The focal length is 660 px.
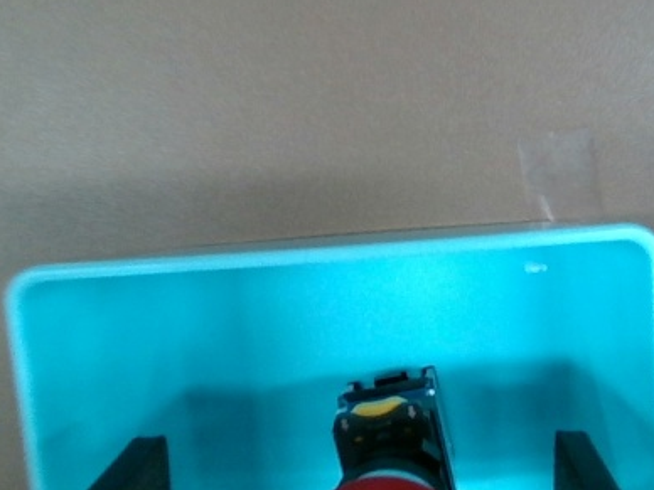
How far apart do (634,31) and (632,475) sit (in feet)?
0.43

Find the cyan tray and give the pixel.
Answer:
(334,260)

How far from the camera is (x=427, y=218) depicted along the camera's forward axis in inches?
8.22

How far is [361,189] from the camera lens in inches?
8.29

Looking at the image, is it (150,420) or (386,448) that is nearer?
(386,448)

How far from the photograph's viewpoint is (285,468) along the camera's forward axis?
0.23m

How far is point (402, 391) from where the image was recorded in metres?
0.19

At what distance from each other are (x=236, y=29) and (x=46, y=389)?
0.388 feet

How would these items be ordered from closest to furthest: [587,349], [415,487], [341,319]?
[415,487] → [587,349] → [341,319]

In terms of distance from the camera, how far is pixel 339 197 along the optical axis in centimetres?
21.2

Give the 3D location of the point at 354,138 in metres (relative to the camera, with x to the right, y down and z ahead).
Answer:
(0.009, -0.034, 0.209)

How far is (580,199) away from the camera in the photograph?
20.1 cm

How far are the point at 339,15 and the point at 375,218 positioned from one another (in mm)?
65

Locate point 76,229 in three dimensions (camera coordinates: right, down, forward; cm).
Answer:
(-8.2, -0.5, 22.7)

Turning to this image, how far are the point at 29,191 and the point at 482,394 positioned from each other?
0.539 ft

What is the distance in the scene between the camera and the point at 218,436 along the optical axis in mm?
230

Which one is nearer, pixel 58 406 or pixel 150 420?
pixel 58 406

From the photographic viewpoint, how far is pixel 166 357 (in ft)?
0.71
